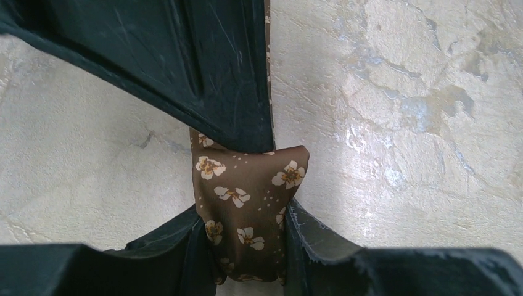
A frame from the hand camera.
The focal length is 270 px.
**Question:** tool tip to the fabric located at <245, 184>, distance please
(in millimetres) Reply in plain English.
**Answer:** The gap is 46 millimetres.

